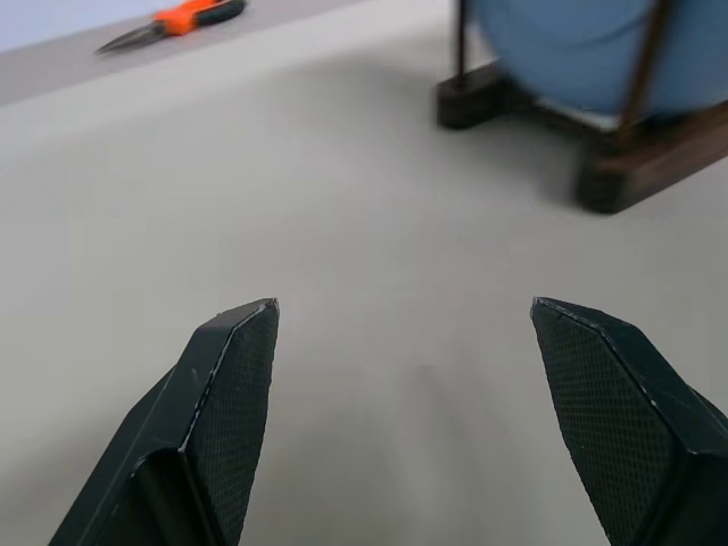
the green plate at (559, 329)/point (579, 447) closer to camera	can't see any green plate
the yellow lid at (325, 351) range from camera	not in frame
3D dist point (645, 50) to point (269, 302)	145 millimetres
